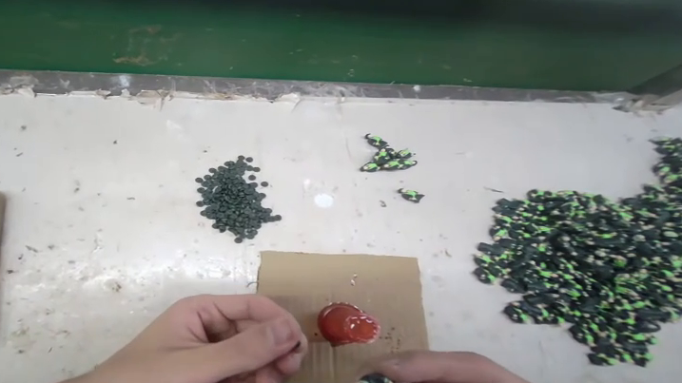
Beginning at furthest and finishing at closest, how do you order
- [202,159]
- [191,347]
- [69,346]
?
[202,159] > [69,346] > [191,347]

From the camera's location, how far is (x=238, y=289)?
218 millimetres

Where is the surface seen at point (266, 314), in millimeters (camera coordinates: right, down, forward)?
(-36, 86, 148)

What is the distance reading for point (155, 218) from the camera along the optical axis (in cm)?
21.6

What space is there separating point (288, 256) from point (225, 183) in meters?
0.101

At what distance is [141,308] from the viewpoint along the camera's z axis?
0.176 meters

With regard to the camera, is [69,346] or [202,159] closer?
[69,346]

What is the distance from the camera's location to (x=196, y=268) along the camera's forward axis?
8.30 inches

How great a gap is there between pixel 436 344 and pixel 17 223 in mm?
364

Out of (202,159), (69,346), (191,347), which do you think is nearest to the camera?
(191,347)

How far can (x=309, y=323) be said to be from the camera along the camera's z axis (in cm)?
22.6

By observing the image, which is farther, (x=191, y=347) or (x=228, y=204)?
(x=228, y=204)

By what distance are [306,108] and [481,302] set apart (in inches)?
11.57

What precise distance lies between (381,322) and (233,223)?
16.2 cm

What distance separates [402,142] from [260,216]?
0.189 m

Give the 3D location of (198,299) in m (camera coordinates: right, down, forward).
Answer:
(-0.076, 0.079, 0.144)

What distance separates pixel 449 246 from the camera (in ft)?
1.052

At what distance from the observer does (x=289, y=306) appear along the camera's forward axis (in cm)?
22.6

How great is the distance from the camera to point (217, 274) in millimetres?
217

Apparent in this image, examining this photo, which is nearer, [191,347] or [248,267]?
[191,347]

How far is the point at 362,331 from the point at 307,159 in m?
0.204

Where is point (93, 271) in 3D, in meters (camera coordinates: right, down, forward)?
(-0.183, 0.078, 0.175)

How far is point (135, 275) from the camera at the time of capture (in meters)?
0.187
